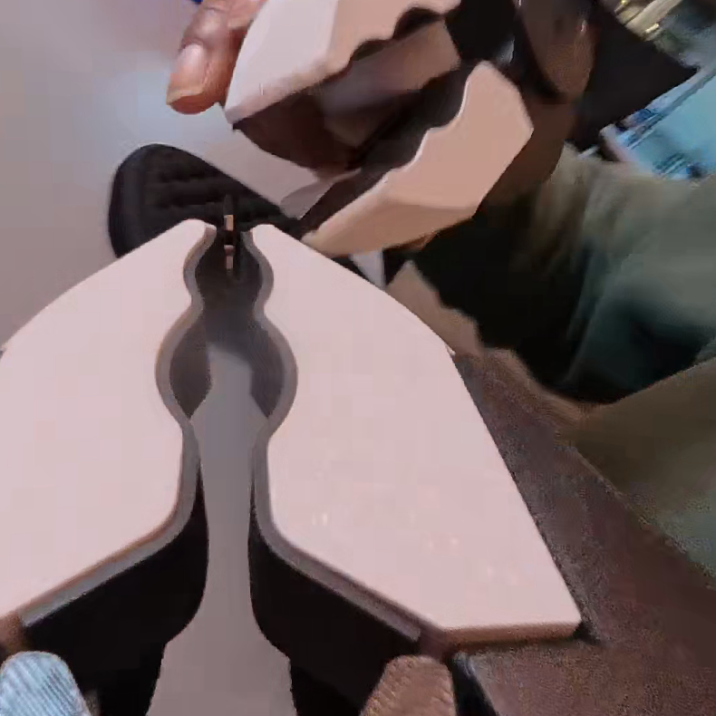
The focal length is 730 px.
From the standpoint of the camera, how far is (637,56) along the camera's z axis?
112.7 cm

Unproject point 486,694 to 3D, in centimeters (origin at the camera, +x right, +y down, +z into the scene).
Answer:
(0.9, 2.6, 6.4)

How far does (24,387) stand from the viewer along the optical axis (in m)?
0.083

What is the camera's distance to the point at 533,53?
0.674 ft

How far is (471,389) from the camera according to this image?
94 mm

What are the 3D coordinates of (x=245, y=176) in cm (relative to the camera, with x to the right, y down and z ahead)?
(-7.9, -12.2, 46.7)

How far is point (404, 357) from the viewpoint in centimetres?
9.7

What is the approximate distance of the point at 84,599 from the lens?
2.52 inches

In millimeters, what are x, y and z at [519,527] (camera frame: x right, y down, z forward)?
(15, 16, 78)

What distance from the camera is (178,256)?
0.110 m

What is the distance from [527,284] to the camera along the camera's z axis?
439mm

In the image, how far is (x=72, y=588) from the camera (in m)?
0.064
